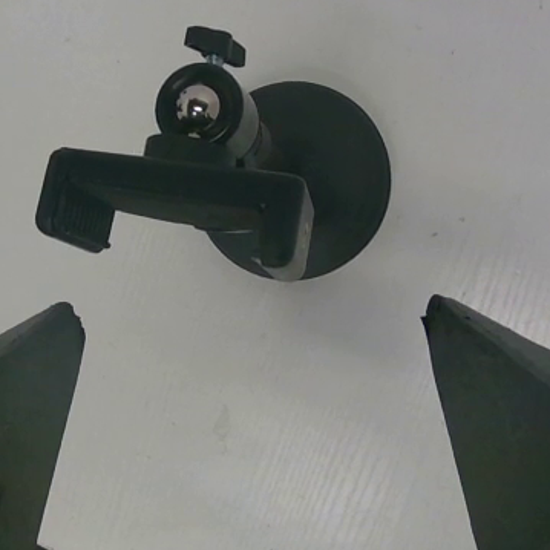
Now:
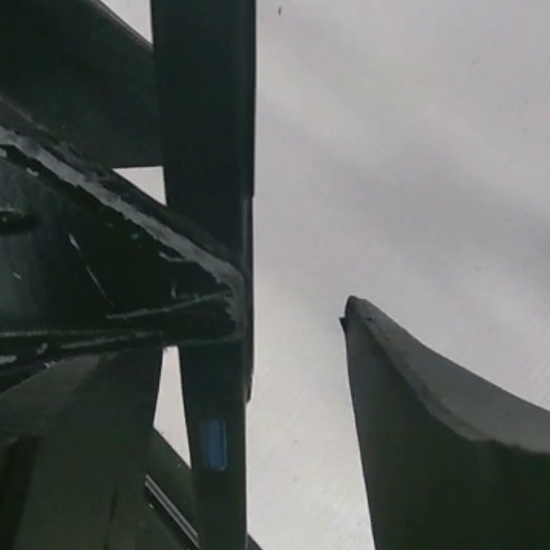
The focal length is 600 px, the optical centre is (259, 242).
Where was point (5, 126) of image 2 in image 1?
moved
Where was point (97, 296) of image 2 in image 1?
moved
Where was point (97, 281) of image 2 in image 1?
moved
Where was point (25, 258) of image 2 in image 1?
moved
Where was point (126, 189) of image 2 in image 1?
moved
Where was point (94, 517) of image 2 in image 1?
on the gripper
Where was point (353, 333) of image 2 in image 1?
on the gripper
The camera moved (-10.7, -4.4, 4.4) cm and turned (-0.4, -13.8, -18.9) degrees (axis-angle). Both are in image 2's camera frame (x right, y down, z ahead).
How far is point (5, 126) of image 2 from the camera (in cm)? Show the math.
Match in image 1: it moved, so can't triangulate
Depth ≈ 7.8 cm
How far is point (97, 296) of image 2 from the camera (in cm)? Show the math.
Match in image 1: it moved, so can't triangulate
Depth ≈ 9.1 cm
